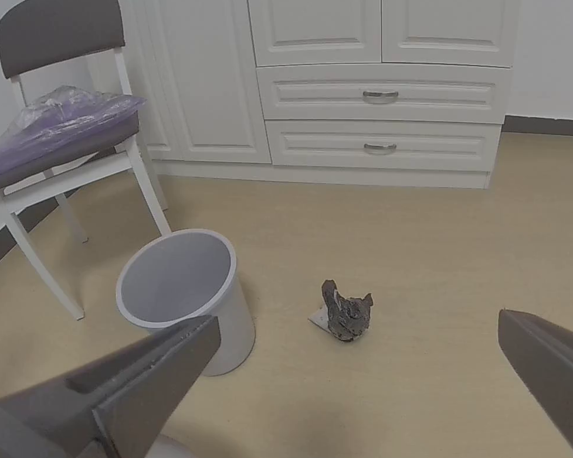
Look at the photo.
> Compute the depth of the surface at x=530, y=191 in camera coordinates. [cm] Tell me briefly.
Its depth is about 86.7 centimeters.
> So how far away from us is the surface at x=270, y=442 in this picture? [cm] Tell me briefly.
Maybe 52.2 centimeters.
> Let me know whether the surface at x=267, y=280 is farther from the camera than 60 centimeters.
Yes
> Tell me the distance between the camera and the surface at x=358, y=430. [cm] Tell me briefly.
Estimated at 50.7 centimeters.
